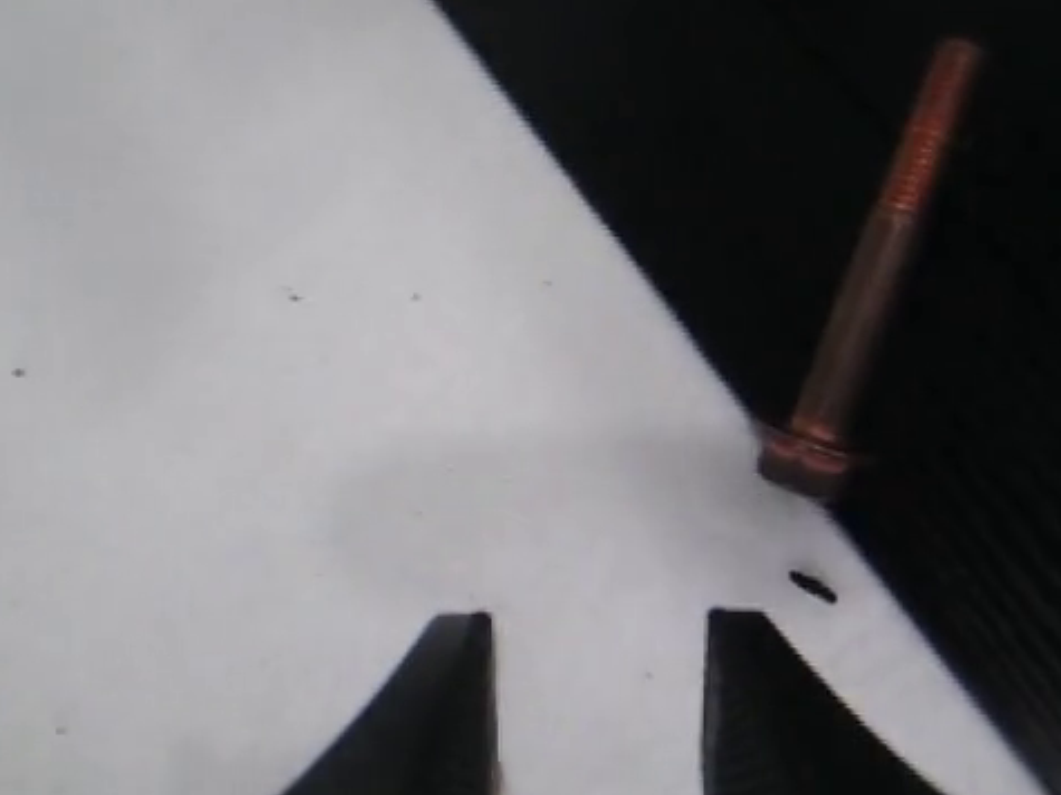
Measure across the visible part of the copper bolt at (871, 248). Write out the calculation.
True size ≈ 8.2 cm
Endpoints: (793, 490), (934, 53)
Apparent size = √((934 − 793)² + (490 − 53)²) = 459 px
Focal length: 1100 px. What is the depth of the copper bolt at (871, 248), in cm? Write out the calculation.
Depth = focal length × true size / apparent size = 1100 × 8.2 / 459 = 19.7 cm
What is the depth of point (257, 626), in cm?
24.3
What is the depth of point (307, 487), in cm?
24.3
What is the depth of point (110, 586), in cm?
26.2
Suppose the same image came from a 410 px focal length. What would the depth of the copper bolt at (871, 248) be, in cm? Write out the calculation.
Depth = focal length × true size / apparent size = 410 × 8.2 / 459 = 7.3 cm
